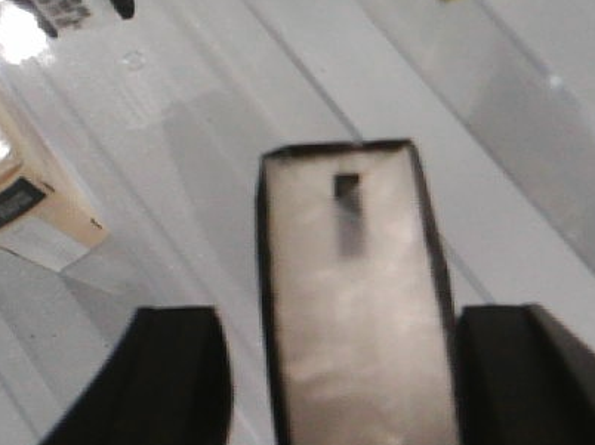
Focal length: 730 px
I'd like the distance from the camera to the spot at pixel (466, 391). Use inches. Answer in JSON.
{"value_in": 4.1}

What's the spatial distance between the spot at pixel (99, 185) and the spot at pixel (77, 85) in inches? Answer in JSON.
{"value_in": 1.5}

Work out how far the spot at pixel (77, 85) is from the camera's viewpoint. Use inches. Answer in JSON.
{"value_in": 10.1}

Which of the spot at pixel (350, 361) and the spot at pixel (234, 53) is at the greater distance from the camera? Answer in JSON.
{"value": "spot at pixel (234, 53)"}

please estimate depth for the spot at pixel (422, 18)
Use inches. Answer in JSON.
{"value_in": 7.0}

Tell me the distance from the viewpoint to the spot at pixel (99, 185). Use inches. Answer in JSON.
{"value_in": 9.9}

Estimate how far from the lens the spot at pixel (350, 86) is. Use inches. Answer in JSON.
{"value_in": 10.4}

